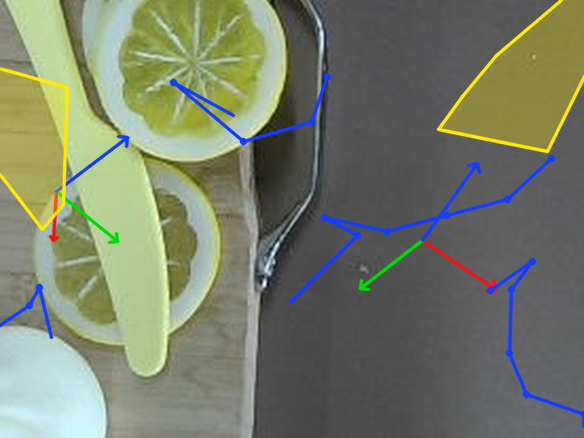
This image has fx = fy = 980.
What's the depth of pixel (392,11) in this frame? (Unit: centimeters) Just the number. 31.2
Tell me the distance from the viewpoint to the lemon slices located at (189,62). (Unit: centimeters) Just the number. 29.6
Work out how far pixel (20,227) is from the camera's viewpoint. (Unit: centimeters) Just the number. 32.8
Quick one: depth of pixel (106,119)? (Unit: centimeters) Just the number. 31.3
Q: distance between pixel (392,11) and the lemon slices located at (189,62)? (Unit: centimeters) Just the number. 6.8
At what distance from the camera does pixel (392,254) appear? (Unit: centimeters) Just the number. 32.0
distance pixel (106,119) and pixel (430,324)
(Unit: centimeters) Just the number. 12.2
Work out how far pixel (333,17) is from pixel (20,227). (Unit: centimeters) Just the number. 12.1
